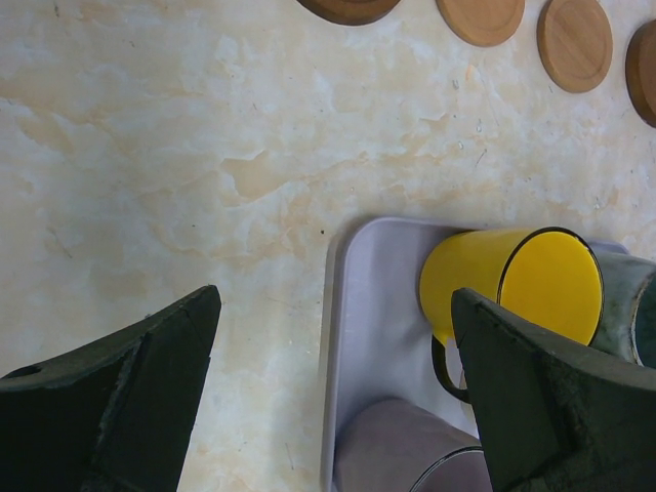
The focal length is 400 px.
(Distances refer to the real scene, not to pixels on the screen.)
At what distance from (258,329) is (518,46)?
313 mm

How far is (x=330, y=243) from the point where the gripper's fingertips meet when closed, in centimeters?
12.7

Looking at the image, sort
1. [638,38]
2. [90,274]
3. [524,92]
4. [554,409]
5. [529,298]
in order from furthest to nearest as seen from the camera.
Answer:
[638,38] > [524,92] > [529,298] > [90,274] > [554,409]

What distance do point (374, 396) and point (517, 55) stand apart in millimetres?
301

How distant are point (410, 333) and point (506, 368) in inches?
7.83

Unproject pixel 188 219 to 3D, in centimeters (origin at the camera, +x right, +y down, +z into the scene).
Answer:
(-8.7, -1.6, 24.0)

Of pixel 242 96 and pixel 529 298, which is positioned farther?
pixel 529 298

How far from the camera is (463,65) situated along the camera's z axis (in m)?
0.315

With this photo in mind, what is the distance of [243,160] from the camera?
0.825ft

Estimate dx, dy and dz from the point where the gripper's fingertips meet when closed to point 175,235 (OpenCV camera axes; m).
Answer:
(-0.095, -0.026, 0.088)

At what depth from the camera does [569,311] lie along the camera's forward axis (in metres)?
0.260

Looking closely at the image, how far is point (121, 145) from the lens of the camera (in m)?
0.225

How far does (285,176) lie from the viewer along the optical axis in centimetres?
26.2

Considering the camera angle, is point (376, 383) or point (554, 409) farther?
point (376, 383)

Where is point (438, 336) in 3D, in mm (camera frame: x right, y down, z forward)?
(74, 64, 282)

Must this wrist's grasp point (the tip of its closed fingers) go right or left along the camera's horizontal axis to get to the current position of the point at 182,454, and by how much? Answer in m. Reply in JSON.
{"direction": "left", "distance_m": 0.045}

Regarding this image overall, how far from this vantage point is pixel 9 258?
207 millimetres

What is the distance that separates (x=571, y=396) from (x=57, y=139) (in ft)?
0.831

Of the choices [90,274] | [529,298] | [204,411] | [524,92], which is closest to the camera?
[90,274]

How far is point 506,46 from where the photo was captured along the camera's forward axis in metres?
0.331

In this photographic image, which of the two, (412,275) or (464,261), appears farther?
(412,275)

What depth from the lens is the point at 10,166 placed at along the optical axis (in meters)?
0.206

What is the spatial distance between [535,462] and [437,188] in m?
0.241

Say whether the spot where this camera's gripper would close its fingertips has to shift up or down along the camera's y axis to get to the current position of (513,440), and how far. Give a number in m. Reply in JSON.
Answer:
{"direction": "down", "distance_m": 0.029}

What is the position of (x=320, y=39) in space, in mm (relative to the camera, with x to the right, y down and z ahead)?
(-9, -140, 269)

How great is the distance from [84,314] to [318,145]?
6.83 inches

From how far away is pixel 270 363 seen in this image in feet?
0.855
